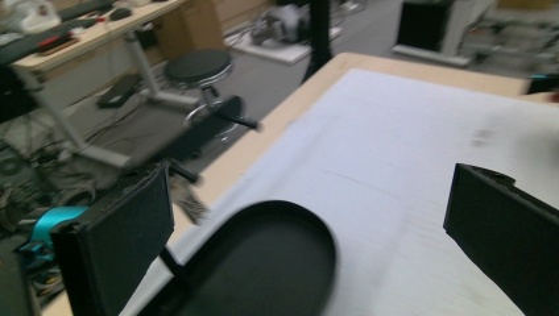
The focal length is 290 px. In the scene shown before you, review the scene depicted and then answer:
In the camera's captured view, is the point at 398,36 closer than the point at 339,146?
No

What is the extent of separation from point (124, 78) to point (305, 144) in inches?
86.40

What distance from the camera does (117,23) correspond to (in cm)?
122.1

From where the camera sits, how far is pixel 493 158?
0.428 metres

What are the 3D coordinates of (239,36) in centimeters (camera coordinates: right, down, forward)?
(-39.1, -118.4, 276.7)

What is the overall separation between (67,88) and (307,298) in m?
1.731

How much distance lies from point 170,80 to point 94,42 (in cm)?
30.5

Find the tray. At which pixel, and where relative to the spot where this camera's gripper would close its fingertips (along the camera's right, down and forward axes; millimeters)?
(264, 257), offset (-28, 113, 233)

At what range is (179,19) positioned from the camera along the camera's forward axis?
1.972 m

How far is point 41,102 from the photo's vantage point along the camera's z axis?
1386 mm

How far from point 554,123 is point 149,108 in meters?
2.145

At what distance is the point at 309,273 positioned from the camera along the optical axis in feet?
1.069

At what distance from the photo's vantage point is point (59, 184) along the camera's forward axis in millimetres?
1579

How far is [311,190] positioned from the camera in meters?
0.418

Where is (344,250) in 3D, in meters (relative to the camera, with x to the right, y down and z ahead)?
(0.078, 0.111, 0.343)

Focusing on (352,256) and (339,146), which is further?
(339,146)

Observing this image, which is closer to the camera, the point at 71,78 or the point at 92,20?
the point at 92,20

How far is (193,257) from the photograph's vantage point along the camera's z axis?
1.079ft
